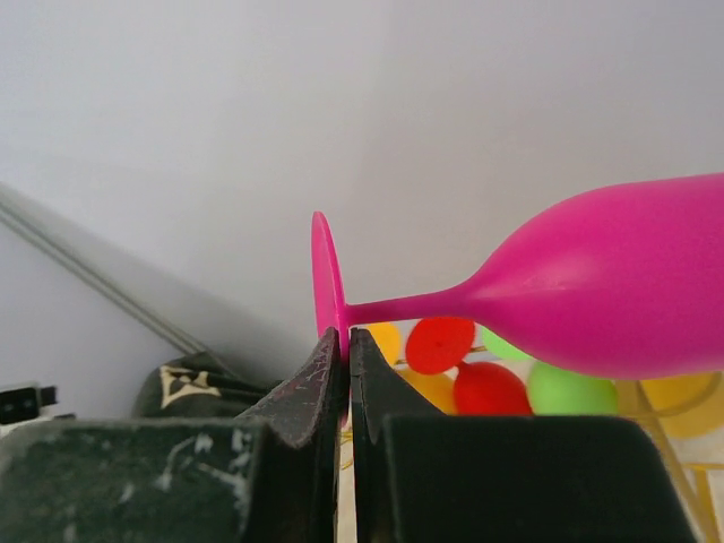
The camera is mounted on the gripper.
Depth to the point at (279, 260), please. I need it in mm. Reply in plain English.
Depth: 777 millimeters.

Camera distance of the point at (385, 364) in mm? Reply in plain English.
That's 108 millimeters.

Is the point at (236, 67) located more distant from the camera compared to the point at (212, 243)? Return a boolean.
false

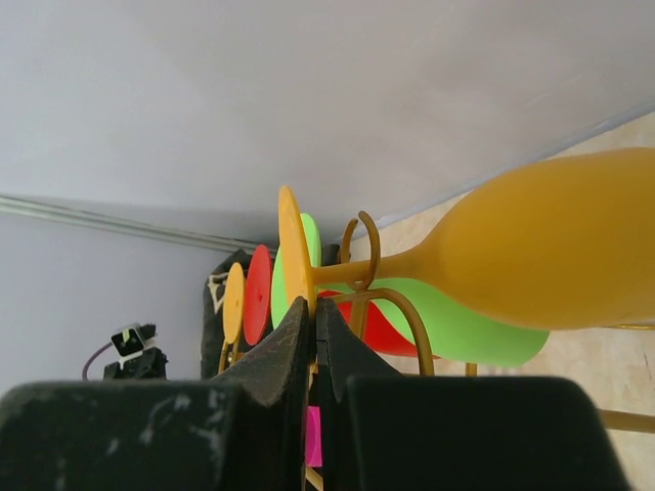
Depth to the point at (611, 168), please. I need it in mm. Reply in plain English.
Depth: 125 millimeters.

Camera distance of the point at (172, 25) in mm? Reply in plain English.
That's 366 millimeters.

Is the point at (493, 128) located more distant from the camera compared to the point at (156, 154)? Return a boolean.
false

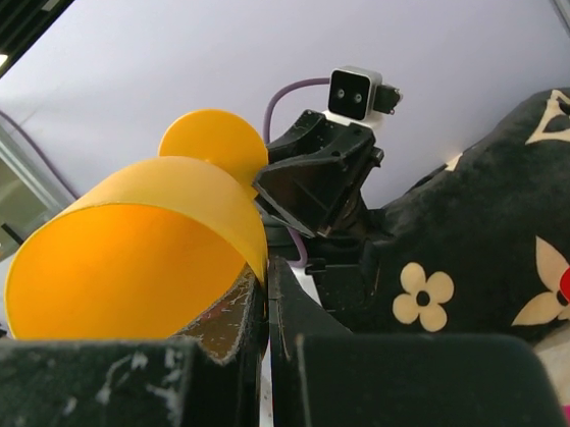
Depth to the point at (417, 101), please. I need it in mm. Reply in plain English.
Depth: 738 millimeters.

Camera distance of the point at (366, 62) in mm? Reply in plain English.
That's 723 millimeters.

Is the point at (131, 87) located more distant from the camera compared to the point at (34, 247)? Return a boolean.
true

